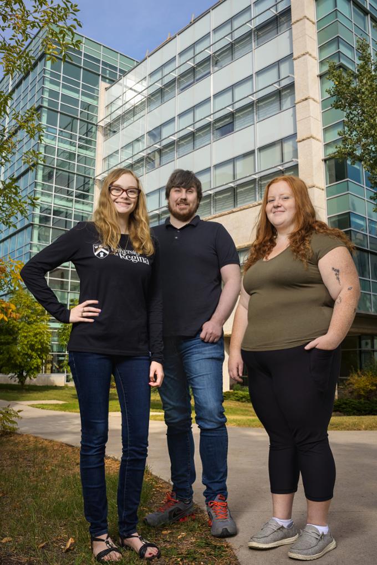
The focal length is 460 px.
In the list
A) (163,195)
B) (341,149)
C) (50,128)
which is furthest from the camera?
(50,128)

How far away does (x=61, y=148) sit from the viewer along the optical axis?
118 ft

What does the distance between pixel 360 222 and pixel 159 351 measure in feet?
60.1

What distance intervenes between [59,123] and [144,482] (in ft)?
118

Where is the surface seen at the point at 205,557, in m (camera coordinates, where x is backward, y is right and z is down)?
(-2.63, 0.10, 1.57)

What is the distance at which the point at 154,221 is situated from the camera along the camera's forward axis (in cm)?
2884

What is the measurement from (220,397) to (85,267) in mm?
1295

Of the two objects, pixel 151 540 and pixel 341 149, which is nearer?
pixel 151 540

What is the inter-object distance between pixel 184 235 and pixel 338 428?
23.8 feet

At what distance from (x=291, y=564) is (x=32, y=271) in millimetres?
2187

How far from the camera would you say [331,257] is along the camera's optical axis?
2.69 meters

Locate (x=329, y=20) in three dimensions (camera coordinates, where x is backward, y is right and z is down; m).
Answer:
(-21.06, 6.42, -11.94)

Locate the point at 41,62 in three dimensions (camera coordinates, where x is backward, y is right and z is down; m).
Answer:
(-36.09, -11.43, -17.14)

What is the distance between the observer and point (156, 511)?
3.39 metres

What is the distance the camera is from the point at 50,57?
5.38 m

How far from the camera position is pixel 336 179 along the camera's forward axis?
64.4 ft

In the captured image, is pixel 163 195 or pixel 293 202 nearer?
pixel 293 202

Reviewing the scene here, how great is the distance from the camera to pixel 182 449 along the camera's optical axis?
3.38m

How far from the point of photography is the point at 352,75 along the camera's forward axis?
47.1ft

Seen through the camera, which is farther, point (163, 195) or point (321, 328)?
point (163, 195)

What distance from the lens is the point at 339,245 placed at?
8.95ft

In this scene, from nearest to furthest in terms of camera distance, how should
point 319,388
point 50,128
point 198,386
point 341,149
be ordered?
point 319,388, point 198,386, point 341,149, point 50,128

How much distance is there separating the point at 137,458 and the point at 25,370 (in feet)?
82.9
